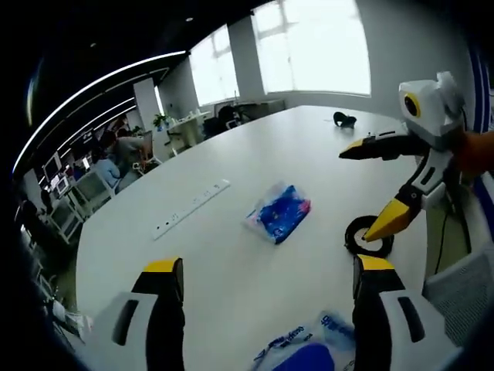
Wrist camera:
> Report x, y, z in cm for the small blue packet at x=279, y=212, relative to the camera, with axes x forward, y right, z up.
(35.6, 3.6, -4.9)
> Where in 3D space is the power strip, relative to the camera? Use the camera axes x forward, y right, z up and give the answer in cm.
(51.9, -13.7, 1.6)
